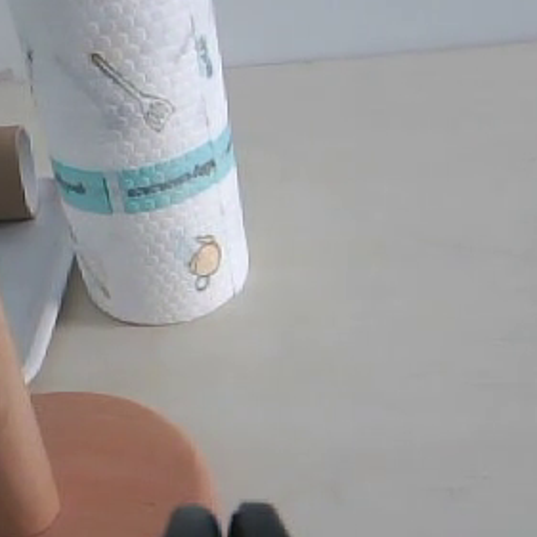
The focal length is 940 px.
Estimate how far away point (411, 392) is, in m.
0.378
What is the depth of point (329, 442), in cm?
36.2
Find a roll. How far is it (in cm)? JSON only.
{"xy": [134, 115], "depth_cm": 37.7}
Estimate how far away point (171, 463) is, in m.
0.335
